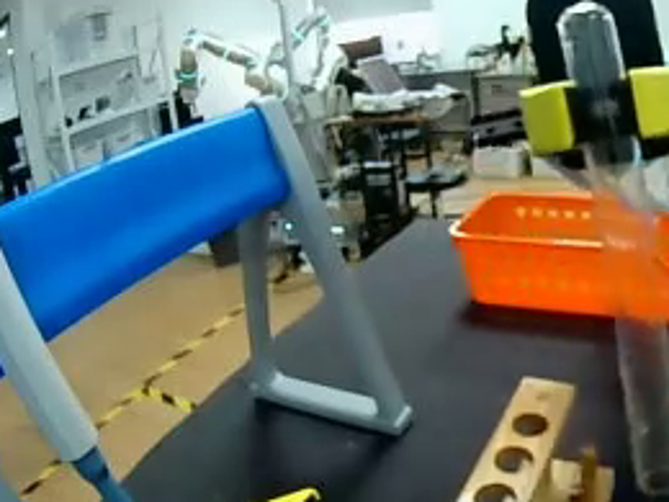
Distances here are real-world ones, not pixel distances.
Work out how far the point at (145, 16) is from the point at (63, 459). 527 cm.
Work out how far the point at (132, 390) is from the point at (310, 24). 249 cm.
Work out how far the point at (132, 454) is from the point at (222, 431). 148 cm.
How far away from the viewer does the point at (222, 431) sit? 49 cm.
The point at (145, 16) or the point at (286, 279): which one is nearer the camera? The point at (286, 279).
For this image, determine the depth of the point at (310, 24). 344 cm.
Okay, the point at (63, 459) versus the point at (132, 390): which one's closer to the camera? The point at (63, 459).
